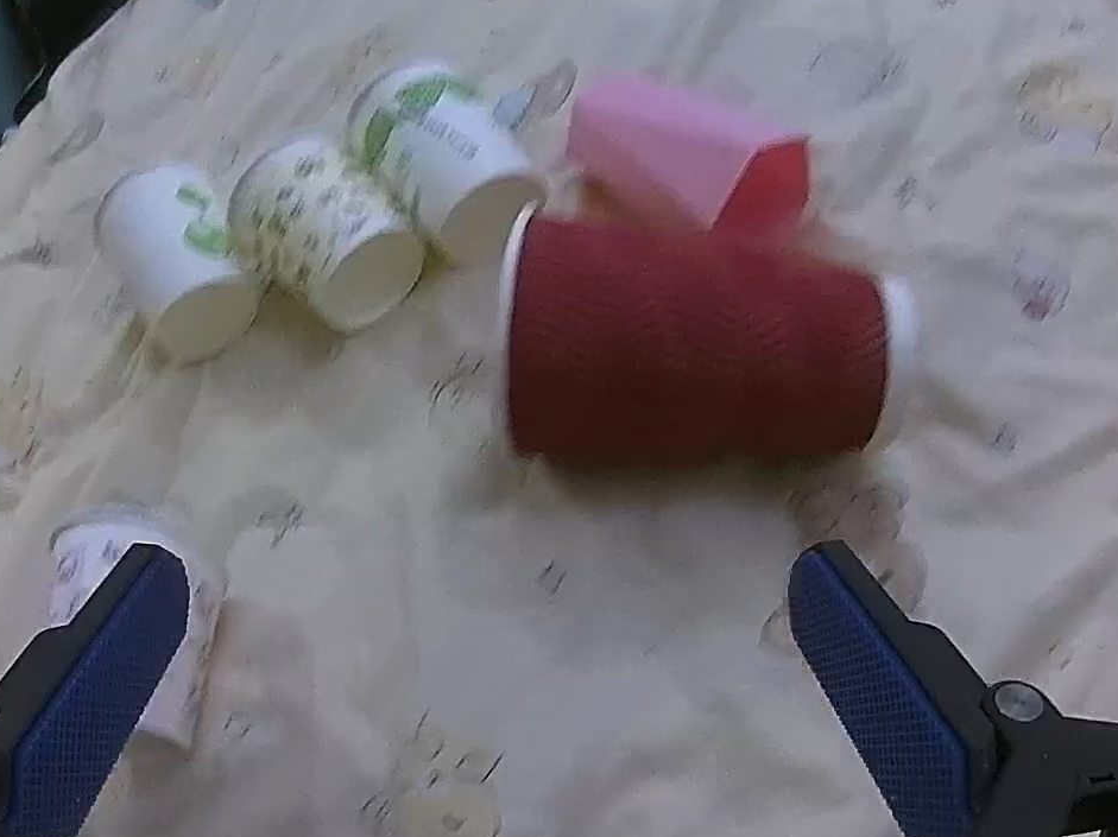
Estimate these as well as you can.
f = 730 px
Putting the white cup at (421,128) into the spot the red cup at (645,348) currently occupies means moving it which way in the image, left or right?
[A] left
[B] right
B
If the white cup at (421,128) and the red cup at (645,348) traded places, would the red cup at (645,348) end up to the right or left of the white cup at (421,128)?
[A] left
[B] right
A
